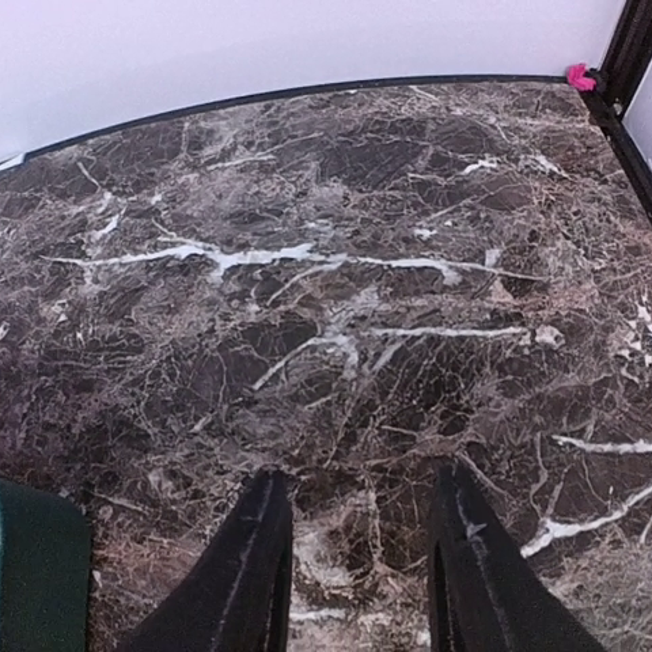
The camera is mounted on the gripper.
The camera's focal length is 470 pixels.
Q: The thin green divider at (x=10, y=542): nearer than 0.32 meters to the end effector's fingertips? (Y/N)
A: Y
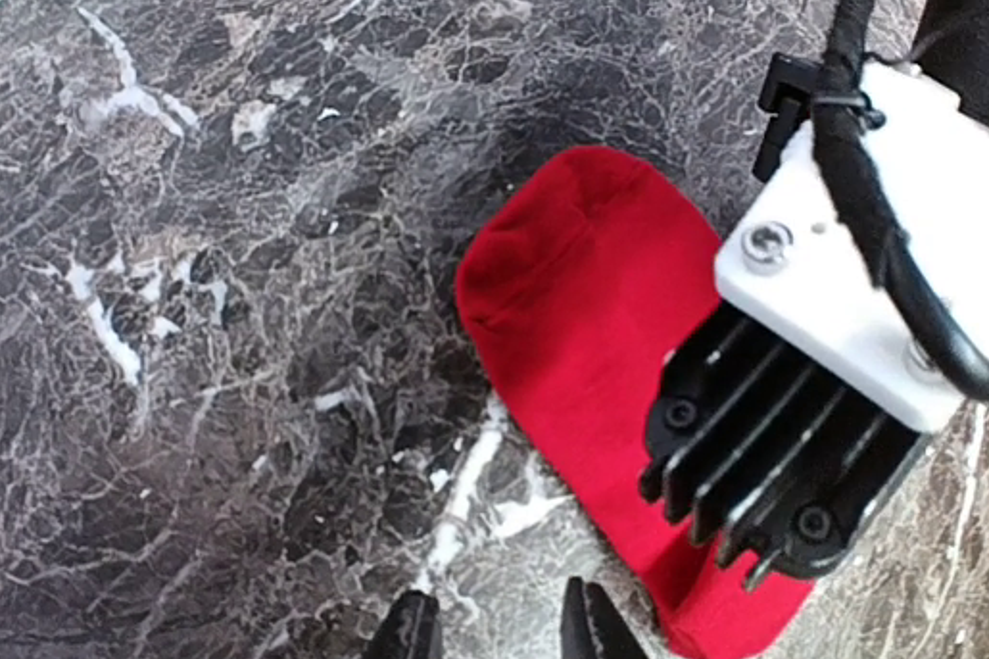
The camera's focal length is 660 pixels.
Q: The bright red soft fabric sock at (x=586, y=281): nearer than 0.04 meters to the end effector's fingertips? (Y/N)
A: N
